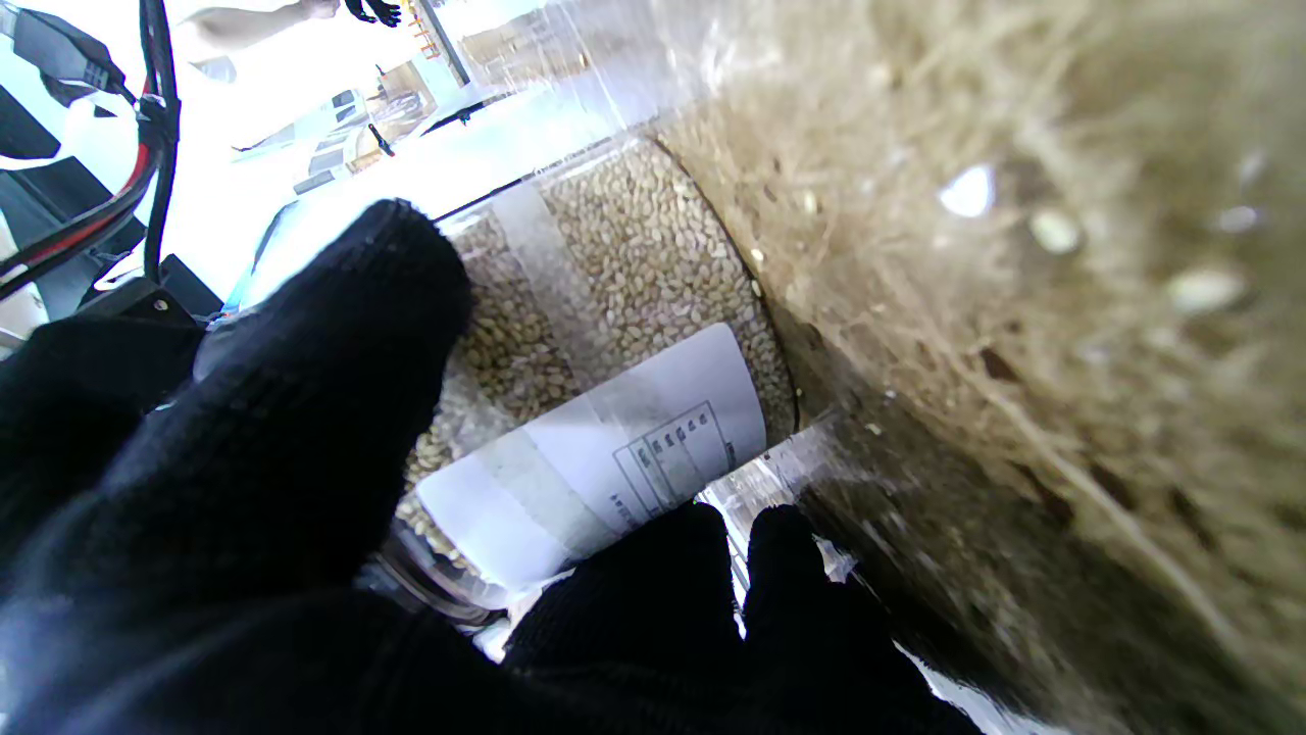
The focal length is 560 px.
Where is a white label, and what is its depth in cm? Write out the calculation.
Location: (537, 501)
Edge pixels: (456, 545), (750, 382)
Size in the image = √((750 - 456)² + (545 - 382)²) = 336 px
True size ≈ 6.0 cm
Distance from the camera = focal length × true size / size in the image = 560 × 6.0 / 336 = 10.0 cm
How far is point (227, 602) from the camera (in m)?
0.051
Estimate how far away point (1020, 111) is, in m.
0.038
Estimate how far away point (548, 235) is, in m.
0.098
